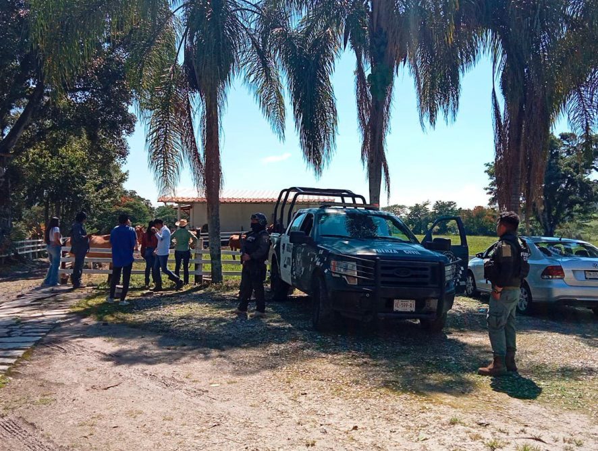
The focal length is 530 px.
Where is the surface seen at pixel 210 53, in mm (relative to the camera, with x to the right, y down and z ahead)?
(-1850, -3608, 11156)

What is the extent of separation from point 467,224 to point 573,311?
38714mm

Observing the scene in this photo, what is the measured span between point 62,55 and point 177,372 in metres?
8.14

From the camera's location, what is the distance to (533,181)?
46.3ft

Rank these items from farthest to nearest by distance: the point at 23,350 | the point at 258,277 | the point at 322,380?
1. the point at 258,277
2. the point at 23,350
3. the point at 322,380

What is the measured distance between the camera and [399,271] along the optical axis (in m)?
7.56

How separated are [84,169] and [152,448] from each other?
94.2 ft

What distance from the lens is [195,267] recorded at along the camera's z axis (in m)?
14.3

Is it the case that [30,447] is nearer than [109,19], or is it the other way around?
[30,447]

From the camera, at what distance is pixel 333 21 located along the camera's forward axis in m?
12.6

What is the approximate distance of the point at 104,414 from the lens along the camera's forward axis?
4.77 m

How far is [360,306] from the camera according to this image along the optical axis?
7.53m

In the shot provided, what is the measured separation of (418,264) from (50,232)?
953 centimetres

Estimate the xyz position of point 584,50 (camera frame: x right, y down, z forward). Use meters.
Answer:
(6.81, -4.18, 12.69)

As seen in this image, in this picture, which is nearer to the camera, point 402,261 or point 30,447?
point 30,447

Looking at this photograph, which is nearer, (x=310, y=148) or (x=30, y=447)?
(x=30, y=447)

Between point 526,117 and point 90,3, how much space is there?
1072 cm

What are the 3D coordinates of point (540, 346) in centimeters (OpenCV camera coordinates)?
(348, 173, 764)

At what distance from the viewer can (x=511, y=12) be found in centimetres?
1315

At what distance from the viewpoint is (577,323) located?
31.7 ft

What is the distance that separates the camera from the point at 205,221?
33000mm

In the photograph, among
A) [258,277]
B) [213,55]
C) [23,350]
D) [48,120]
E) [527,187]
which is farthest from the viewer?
[48,120]

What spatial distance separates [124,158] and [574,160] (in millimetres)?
21313
